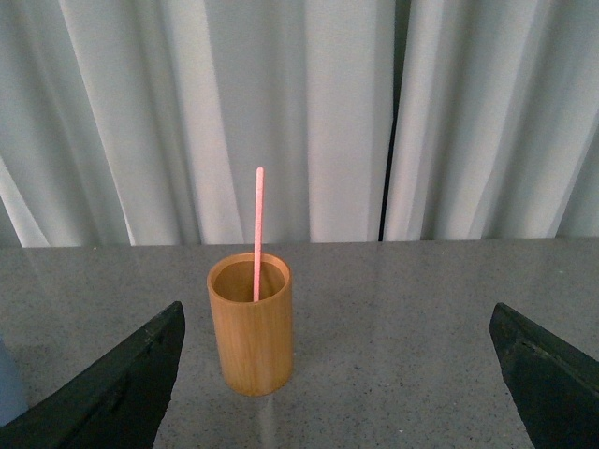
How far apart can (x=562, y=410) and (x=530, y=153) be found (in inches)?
26.17

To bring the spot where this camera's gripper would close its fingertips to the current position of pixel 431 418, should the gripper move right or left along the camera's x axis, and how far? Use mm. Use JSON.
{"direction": "right", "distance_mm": 124}

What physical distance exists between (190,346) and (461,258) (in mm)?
443

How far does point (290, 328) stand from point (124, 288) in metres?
0.31

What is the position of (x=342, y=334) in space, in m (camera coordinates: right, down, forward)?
(0.053, 0.133, 0.472)

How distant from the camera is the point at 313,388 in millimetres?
403

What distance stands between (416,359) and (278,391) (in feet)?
0.54

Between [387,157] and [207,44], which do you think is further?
[387,157]

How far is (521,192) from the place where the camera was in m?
0.66

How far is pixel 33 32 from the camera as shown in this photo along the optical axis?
0.52m

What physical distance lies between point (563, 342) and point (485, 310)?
0.48 metres

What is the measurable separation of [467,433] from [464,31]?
512mm

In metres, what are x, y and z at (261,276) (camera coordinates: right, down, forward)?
(-0.042, 0.051, 0.407)

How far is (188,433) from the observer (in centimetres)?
36.1

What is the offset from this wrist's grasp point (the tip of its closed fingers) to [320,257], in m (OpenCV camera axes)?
(0.026, 0.025, 0.521)

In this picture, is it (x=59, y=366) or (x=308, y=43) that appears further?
(x=308, y=43)

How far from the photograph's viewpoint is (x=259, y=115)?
1.803ft

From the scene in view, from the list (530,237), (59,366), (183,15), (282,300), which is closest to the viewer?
(282,300)

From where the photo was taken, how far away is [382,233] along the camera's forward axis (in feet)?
2.25

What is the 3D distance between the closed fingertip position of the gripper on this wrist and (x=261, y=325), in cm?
25.5

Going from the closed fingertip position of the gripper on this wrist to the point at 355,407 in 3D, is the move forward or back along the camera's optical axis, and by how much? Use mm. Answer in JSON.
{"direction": "forward", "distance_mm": 283}

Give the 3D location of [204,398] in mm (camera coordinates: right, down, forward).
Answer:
(-102, 180, 394)

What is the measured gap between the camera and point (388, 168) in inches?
24.66

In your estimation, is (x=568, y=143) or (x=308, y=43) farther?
(x=568, y=143)

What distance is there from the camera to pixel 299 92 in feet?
1.82

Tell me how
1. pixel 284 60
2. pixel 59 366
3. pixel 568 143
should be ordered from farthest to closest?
pixel 568 143 > pixel 284 60 > pixel 59 366

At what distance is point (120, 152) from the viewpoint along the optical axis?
0.56m
